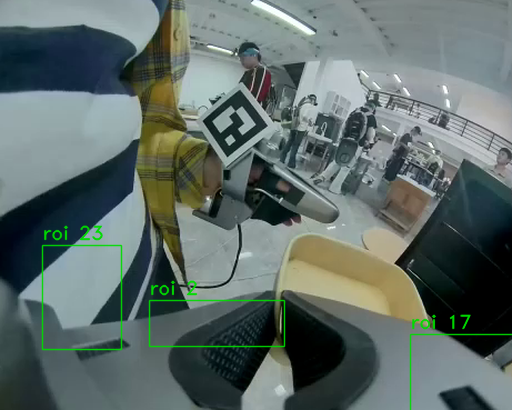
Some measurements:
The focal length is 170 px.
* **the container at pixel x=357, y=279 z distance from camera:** 0.15 meters.
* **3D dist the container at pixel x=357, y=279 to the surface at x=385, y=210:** 2.95 meters.
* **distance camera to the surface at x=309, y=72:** 3.65 meters.
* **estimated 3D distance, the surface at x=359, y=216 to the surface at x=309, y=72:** 3.93 meters.
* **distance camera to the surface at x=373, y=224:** 2.09 meters.
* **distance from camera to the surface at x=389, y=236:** 1.00 meters.
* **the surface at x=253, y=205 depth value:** 0.22 meters.
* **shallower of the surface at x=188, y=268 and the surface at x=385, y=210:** The surface at x=188, y=268.
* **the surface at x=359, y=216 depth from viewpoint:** 2.27 meters.
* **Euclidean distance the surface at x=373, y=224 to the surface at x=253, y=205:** 2.57 meters.
